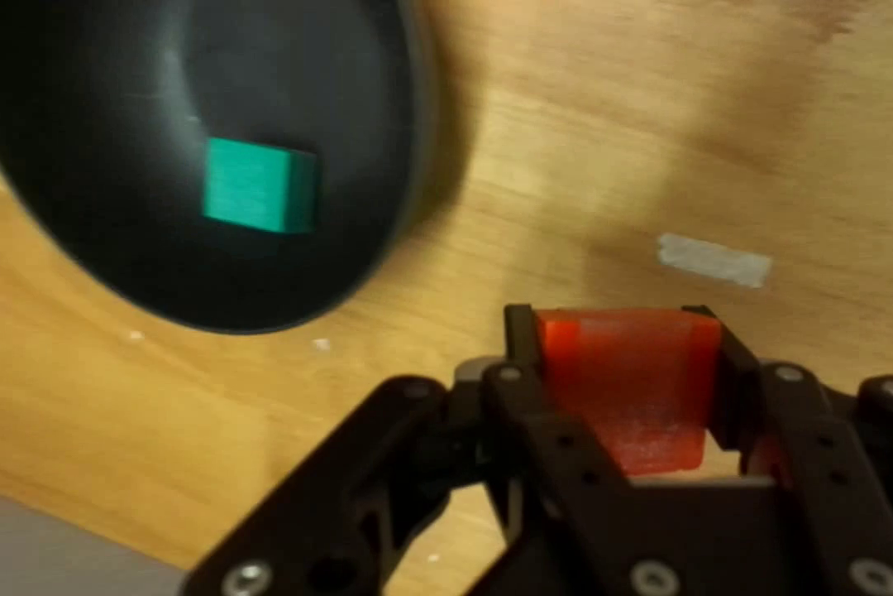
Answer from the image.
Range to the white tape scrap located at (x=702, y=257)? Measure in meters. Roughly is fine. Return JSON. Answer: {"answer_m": 0.24}
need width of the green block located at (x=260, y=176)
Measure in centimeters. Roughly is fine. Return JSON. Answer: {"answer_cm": 4}
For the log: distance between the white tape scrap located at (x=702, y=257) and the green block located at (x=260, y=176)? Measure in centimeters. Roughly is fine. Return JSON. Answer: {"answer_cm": 18}
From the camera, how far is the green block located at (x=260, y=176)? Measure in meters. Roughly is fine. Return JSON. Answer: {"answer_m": 0.24}
